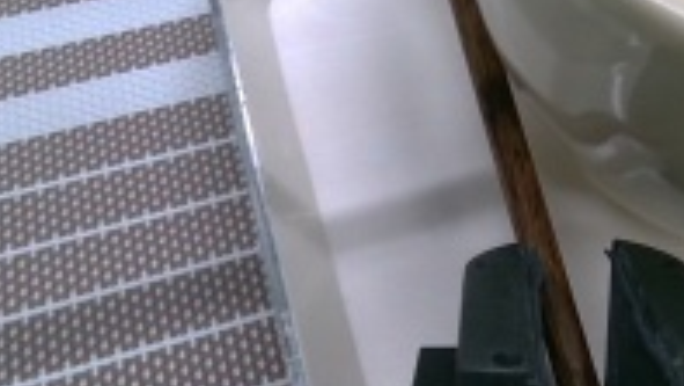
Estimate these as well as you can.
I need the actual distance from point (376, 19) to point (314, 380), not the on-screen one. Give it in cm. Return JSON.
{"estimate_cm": 8.0}
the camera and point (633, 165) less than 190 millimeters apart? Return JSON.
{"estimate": true}
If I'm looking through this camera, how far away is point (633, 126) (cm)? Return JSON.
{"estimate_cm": 8.5}
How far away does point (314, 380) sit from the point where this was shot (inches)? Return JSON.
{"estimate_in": 4.7}
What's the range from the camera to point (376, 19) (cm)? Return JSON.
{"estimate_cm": 16.4}
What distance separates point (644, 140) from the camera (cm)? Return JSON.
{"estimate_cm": 8.6}
